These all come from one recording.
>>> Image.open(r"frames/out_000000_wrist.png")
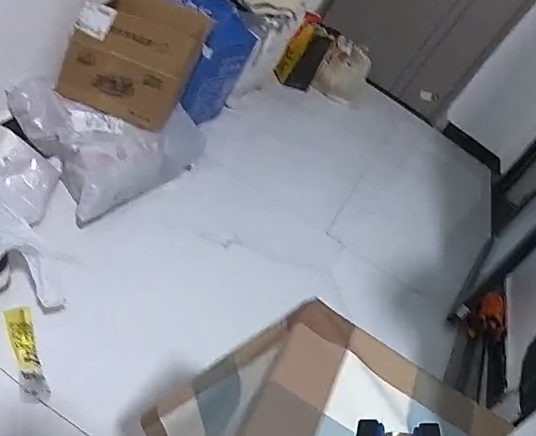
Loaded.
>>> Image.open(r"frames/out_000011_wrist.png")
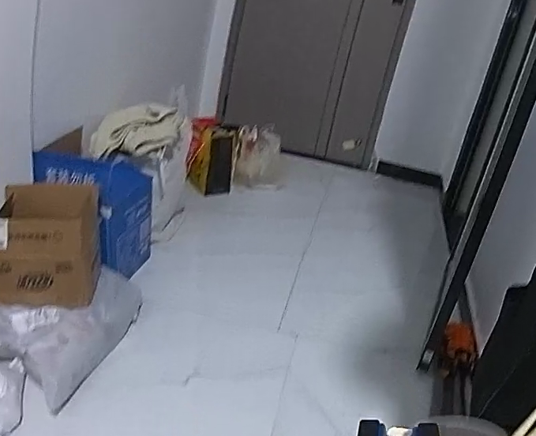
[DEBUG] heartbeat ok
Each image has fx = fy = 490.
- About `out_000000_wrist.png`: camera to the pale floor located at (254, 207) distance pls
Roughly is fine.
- Depth: 1.2 m.
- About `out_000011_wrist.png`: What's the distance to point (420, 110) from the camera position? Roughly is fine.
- Point (420, 110) sits about 2.3 m away.
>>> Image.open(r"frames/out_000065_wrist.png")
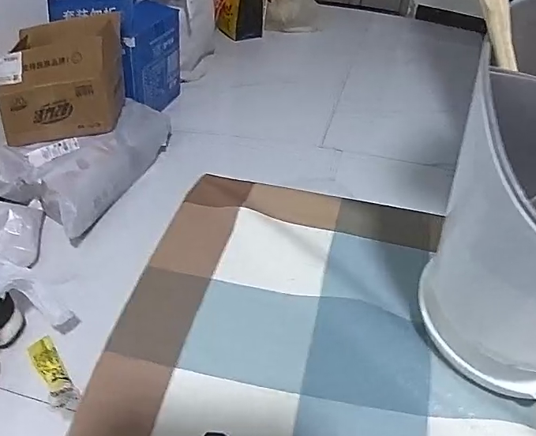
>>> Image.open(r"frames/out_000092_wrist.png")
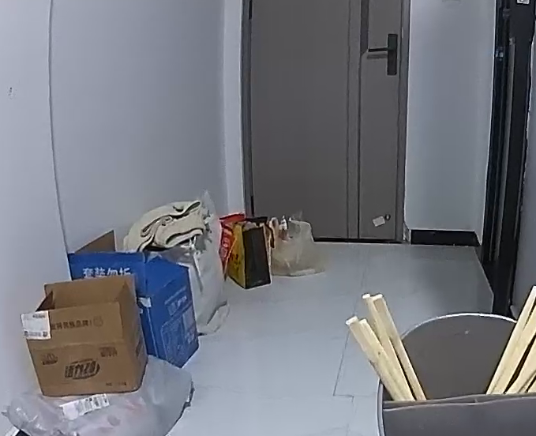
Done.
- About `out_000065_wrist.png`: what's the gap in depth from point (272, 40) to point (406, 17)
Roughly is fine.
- My estimate is 0.4 m.
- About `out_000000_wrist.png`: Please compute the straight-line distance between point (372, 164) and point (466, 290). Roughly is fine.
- Straight line: 0.6 m.
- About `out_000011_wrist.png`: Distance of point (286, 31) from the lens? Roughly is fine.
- I'd say 2.3 m.
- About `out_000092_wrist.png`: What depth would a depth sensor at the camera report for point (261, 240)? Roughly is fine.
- The camera is 2.0 m from point (261, 240).
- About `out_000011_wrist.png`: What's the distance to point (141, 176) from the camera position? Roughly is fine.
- About 1.4 m from the camera.
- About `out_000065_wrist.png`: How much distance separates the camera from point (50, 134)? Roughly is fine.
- 1.0 m.
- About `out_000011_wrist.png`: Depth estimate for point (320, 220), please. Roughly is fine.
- 1.9 m or so.
